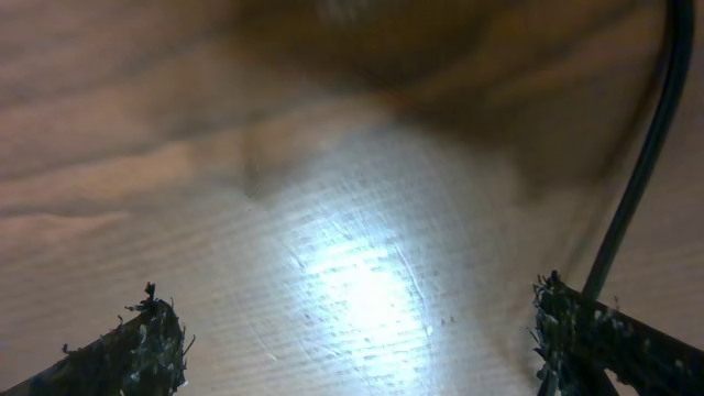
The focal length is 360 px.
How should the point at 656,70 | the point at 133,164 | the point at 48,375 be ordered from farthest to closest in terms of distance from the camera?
the point at 133,164, the point at 656,70, the point at 48,375

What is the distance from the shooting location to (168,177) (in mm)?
134

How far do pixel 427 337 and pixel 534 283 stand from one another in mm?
48

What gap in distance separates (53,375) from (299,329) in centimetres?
9.9

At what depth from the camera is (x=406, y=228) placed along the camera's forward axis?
5.21 inches

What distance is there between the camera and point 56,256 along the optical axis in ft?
0.495

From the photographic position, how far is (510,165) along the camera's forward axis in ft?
0.397

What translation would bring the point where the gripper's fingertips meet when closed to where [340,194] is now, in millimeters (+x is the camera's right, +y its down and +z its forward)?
(-3, -36, 35)

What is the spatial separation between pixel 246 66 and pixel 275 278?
0.081m

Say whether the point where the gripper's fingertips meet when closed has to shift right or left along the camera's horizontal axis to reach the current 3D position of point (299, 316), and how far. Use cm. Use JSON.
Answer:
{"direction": "left", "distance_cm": 2.0}

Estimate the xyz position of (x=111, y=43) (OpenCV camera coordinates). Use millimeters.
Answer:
(-79, -51, 118)

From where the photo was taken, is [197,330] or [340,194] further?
[197,330]

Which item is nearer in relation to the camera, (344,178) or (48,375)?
(48,375)

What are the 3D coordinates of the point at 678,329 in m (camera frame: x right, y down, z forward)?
(0.127, 0.051, 0.137)

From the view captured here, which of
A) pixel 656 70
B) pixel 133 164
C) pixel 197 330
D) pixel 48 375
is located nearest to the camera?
pixel 48 375

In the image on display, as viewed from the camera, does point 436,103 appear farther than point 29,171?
No

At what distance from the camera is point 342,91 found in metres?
0.118

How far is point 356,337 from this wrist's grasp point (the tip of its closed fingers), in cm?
6.2

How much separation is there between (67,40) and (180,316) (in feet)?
0.373

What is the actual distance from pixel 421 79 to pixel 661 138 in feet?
0.260

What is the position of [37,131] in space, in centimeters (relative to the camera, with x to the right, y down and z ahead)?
(-11.6, -2.4, 13.2)

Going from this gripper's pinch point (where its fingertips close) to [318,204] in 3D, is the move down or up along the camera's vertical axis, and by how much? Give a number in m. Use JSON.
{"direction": "up", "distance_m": 0.032}

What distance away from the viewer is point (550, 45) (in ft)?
0.353

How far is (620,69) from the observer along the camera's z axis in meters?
0.108

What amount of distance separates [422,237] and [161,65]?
10.9 cm

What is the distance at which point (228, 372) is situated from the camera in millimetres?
165

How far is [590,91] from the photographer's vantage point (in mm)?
111
